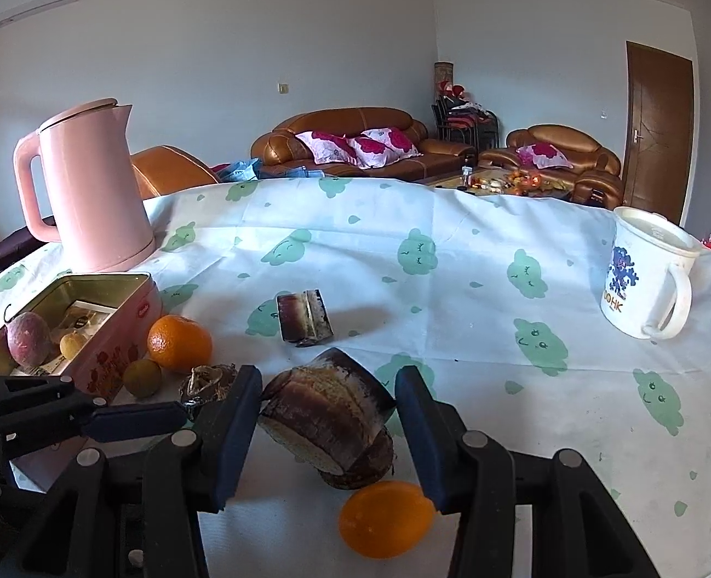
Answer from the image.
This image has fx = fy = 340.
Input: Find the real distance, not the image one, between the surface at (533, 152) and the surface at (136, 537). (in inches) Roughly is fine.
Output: Approximately 141 inches.
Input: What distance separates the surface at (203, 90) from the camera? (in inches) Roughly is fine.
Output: Approximately 82 inches.
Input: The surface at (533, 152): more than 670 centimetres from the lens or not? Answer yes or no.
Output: No.
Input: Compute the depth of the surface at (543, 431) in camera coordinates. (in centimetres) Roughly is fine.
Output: Approximately 17 centimetres.
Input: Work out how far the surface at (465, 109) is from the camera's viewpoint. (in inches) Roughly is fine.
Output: Approximately 135 inches.
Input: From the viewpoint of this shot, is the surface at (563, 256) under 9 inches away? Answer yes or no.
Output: No.
